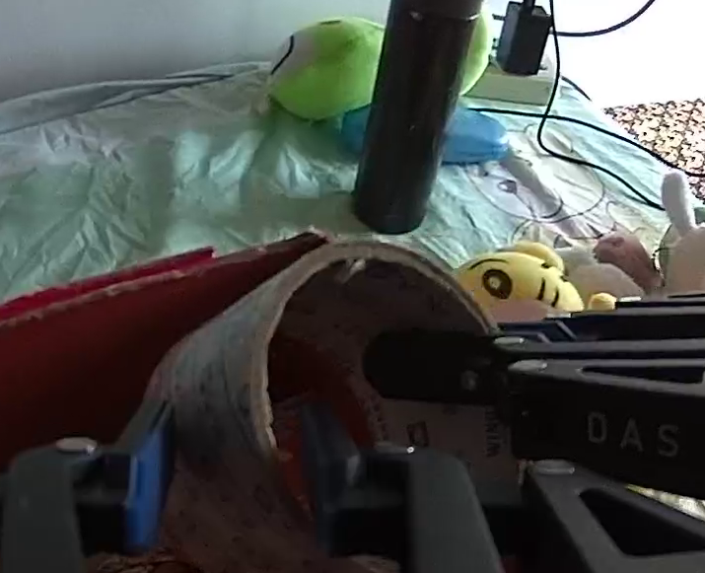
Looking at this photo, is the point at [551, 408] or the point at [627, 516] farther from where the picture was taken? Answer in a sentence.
Of the point at [551, 408] and the point at [627, 516], the one farther from the camera is the point at [551, 408].
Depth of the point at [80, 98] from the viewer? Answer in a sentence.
Judging by eye, the point at [80, 98] is 22.8 in from the camera.
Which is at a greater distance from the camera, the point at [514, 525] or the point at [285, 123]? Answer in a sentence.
Of the point at [514, 525] and the point at [285, 123], the one farther from the camera is the point at [285, 123].
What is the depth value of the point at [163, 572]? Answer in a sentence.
Looking through the camera, the point at [163, 572] is about 11.4 in away.
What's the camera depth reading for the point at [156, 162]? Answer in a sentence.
From the lens, the point at [156, 162] is about 21.6 in away.
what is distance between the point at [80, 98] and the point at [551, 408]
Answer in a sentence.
From the point at [80, 98] to the point at [551, 408] it is 21.7 in.
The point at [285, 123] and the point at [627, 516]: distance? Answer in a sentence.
As the crow flies, the point at [285, 123] to the point at [627, 516] is 22.4 in.
